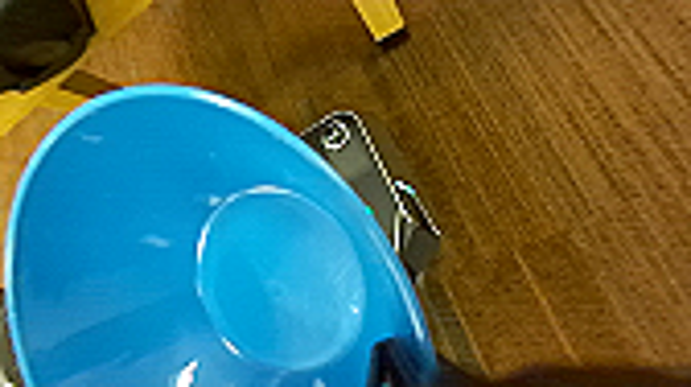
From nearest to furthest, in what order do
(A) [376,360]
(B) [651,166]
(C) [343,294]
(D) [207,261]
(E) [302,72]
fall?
(A) [376,360], (C) [343,294], (D) [207,261], (B) [651,166], (E) [302,72]

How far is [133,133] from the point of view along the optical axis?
0.162 metres

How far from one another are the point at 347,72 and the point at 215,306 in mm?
921

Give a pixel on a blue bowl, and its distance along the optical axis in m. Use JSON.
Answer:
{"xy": [154, 249], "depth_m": 0.194}

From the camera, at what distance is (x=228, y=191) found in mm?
190

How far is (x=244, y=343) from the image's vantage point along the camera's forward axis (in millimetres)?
198

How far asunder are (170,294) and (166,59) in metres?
1.402

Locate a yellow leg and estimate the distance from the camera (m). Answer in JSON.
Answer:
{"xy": [380, 18], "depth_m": 0.872}

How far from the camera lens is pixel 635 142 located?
75.3 cm

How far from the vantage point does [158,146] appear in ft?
0.553

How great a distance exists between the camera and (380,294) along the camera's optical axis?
15.3 cm

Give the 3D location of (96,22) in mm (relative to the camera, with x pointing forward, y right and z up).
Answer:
(470, -314, 217)

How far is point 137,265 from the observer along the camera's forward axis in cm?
19.0

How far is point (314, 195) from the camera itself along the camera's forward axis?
0.168 m

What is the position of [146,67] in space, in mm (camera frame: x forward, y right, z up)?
(1411, -755, 478)

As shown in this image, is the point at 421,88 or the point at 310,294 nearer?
the point at 310,294

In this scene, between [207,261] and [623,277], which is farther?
[623,277]

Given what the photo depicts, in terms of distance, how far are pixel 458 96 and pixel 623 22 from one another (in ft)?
1.149

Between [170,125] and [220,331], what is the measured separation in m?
0.112
